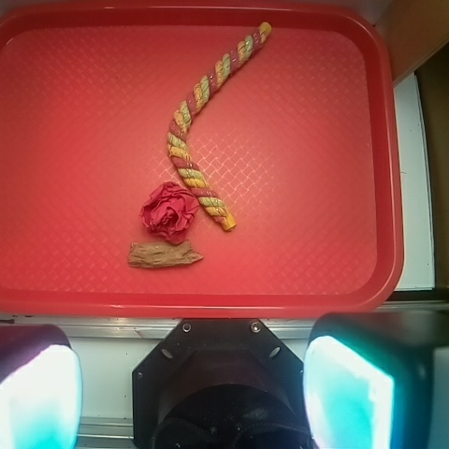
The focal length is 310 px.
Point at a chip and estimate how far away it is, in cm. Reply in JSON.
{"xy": [165, 254], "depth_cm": 26.8}
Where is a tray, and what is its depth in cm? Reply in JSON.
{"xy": [9, 168], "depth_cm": 29.0}
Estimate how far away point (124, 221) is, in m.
0.283
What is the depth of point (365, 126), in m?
0.282
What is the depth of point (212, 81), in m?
0.280
